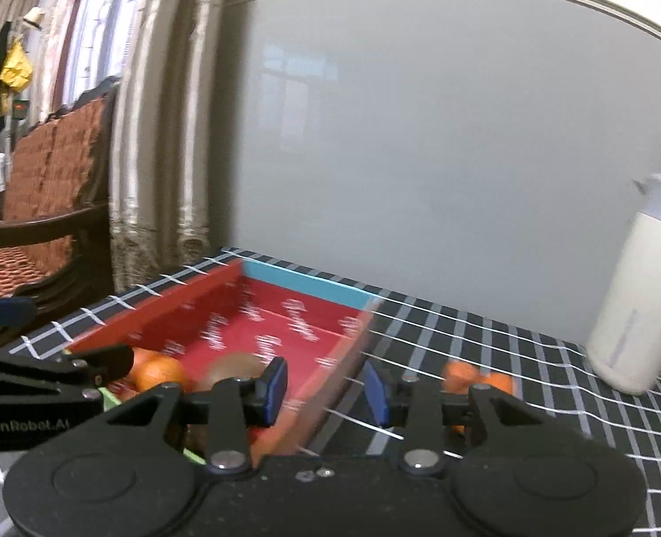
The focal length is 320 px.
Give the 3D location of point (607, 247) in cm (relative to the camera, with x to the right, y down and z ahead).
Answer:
(40.0, -3.7, 34.6)

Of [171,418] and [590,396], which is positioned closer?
[171,418]

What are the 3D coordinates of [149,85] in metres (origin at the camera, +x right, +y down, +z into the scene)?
(-0.335, -0.348, 0.476)

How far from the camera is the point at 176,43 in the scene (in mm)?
485

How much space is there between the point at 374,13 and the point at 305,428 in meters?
0.574

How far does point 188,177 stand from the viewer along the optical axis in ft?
1.898

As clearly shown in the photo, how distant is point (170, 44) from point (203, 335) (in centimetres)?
56.5

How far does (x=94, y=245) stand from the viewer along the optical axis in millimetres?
615

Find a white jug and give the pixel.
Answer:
(637, 296)

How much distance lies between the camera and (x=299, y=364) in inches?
11.74

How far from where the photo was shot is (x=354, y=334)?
0.258 m

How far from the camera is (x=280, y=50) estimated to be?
1.659ft

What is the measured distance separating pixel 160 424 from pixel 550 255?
49.0 cm

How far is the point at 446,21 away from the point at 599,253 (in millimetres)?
410

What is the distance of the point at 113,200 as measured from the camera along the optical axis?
0.548 metres

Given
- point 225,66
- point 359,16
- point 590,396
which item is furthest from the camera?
point 225,66

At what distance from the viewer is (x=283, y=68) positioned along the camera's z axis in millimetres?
514

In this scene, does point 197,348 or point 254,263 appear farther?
point 254,263
